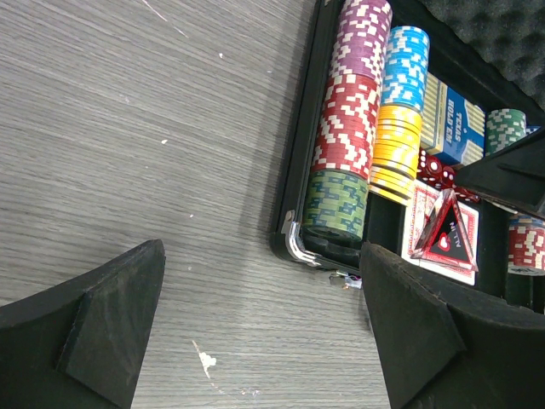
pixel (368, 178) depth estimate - 22.9 cm
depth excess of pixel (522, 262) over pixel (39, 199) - 15.6 cm
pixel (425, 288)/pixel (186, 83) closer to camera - pixel (425, 288)
